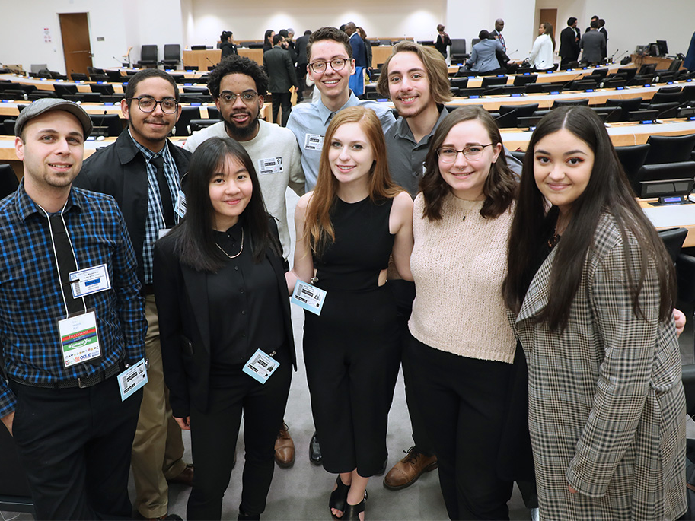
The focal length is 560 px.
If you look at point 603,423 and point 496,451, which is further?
point 496,451

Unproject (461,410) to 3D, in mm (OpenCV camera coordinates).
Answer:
(373, 491, 1839)

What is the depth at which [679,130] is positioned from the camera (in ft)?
18.9

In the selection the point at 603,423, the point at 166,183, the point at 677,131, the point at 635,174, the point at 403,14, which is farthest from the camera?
the point at 403,14

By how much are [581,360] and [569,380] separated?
0.21ft

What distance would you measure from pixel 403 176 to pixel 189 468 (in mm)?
1588

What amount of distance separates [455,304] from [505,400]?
34 centimetres

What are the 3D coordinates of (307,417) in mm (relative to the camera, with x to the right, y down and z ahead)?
(-216, 840, 2965)

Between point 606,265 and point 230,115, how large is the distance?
5.38 feet

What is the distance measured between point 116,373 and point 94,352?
0.40 feet

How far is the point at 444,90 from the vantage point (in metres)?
2.36

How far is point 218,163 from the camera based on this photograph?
1751mm

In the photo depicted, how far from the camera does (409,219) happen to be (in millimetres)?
1967

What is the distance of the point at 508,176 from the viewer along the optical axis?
179cm

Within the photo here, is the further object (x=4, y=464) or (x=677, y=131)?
(x=677, y=131)

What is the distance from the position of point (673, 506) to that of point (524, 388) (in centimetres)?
48

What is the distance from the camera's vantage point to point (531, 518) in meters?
2.23

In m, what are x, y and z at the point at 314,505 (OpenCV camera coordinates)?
(-0.14, 1.04, 2.35)

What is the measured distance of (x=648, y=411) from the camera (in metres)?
1.43

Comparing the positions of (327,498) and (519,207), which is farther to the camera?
(327,498)

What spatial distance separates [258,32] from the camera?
19181mm

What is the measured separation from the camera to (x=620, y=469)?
4.89 ft

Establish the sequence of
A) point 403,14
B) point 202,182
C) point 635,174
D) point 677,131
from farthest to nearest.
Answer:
point 403,14, point 677,131, point 635,174, point 202,182
